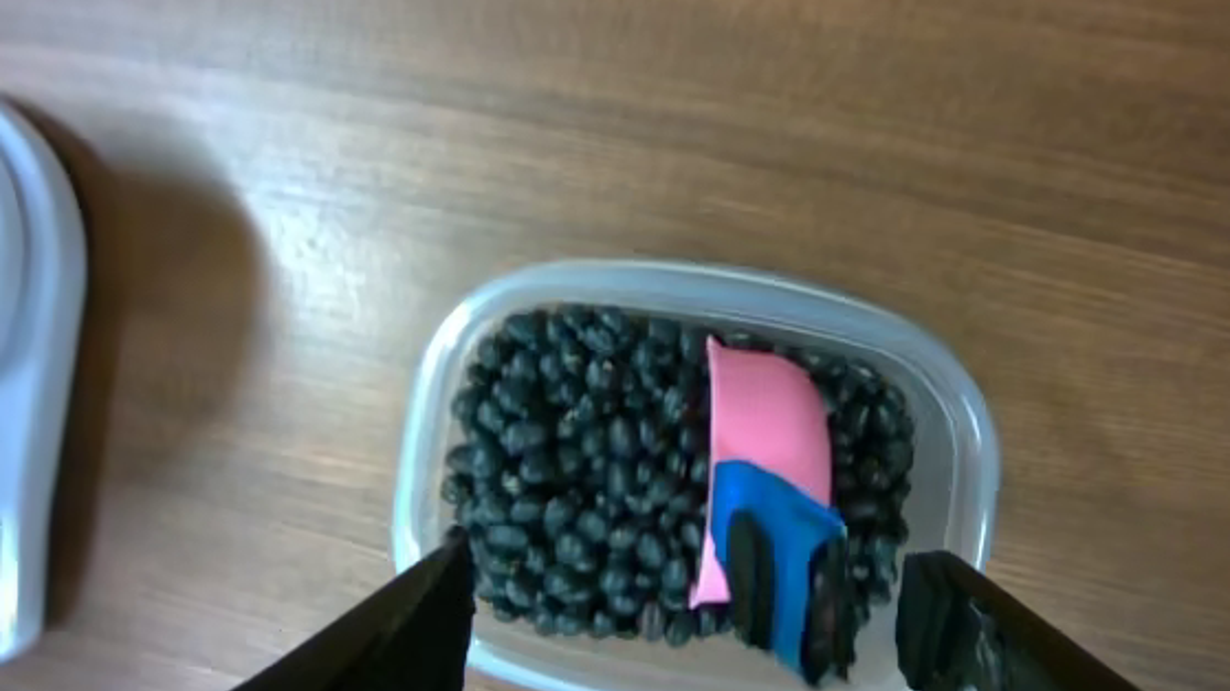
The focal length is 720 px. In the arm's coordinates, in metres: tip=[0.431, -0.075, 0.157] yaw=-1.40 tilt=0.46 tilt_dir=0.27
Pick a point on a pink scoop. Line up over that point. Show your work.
Pink scoop: at (758, 445)
Spot straight below the gripper: (715, 469)
Offset right in the picture ≈ 0.011 m
Offset up in the picture ≈ 0.005 m
Picture right, in the arm's axes = (cos(yaw), sin(yaw)) = (cos(-1.40), sin(-1.40)) = (0.170, -0.985)
Picture up, in the arm's axes = (-sin(yaw), cos(yaw)) = (0.985, 0.170)
Move = offset right × picture right + offset up × picture up = 0.011 × (0.170, -0.985) + 0.005 × (0.985, 0.170) = (0.007, -0.010) m
Goal = tip + move = (0.431, -0.075) + (0.007, -0.010) = (0.438, -0.085) m
Distance to move = √(0.007² + (-0.010)²) = 0.012 m
Already lined up (within 0.02 m)? 0.012 < 0.02, so yes
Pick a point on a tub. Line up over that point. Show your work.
Tub: at (659, 278)
Spot straight below the gripper: (715, 469)
Offset right in the picture ≈ -0.016 m
Offset up in the picture ≈ 0.050 m
Picture right, in the arm's axes = (cos(yaw), sin(yaw)) = (cos(-1.40), sin(-1.40)) = (0.170, -0.985)
Picture up, in the arm's axes = (-sin(yaw), cos(yaw)) = (0.985, 0.170)
Move = offset right × picture right + offset up × picture up = -0.016 × (0.170, -0.985) + 0.050 × (0.985, 0.170) = (0.047, 0.024) m
Goal = tip + move = (0.431, -0.075) + (0.047, 0.024) = (0.478, -0.051) m
Distance to move = √(0.047² + 0.024²) = 0.053 m
Already lined up (within 0.02 m)? 0.053 ≥ 0.02, so no
